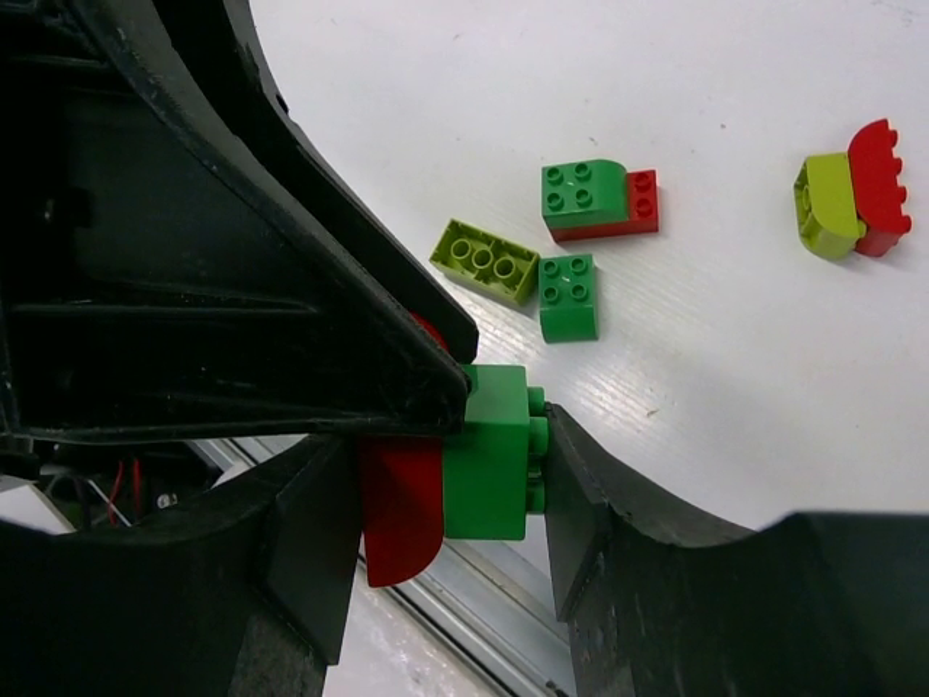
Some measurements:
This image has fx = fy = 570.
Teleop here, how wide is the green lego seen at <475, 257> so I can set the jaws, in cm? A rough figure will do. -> 3 cm
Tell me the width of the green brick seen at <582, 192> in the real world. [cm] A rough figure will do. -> 5 cm
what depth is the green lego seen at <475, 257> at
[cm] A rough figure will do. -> 35 cm
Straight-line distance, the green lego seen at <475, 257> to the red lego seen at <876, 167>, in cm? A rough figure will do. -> 21 cm
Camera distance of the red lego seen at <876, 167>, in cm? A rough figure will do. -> 28 cm
